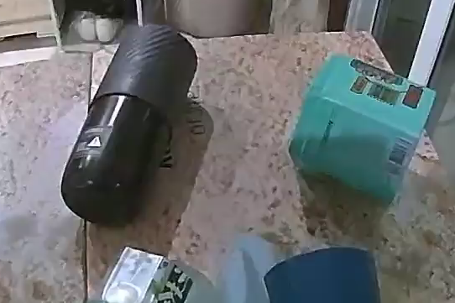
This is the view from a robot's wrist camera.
Which way, left or right, should the dark blue cup at pixel (326, 295) be dragged across the image to reach the black cylinder at pixel (138, 98)? -> left
Check this for me: is the black cylinder at pixel (138, 98) narrower than 8.9cm? -> yes
Moving the black cylinder at pixel (138, 98) toward the teal box at pixel (358, 133): is that a move to the left or to the right in this view? -> right
With an aperture of 20cm, is the gripper wide enough for the teal box at pixel (358, 133)? -> yes
In image coordinates, must the black cylinder at pixel (138, 98) move up or down to reach the dark blue cup at pixel (326, 295)? -> down
As seen in the frame, should the teal box at pixel (358, 133) be carried up or down to reach the dark blue cup at pixel (326, 295)? -> down
